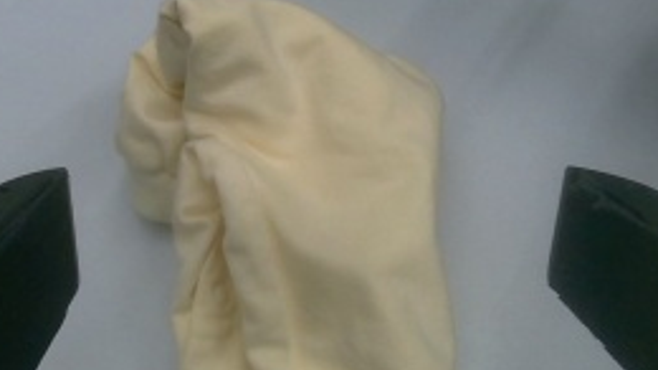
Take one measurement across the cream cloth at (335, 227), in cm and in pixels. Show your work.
Actual span ≈ 10.0 cm
Endpoints: (178, 247), (434, 216)
Span in the image = √((434 - 178)² + (247 - 216)²) = 258 px
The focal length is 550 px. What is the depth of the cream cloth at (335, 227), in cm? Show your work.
Distance = focal length × actual span / span in the image = 550 × 10.0 / 258 = 21.3 cm
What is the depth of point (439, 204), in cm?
28.3
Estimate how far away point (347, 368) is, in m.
0.184
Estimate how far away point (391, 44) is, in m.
0.352
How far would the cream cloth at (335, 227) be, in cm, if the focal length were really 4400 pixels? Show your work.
Distance = focal length × actual span / span in the image = 4400 × 10.0 / 258 = 170.5 cm
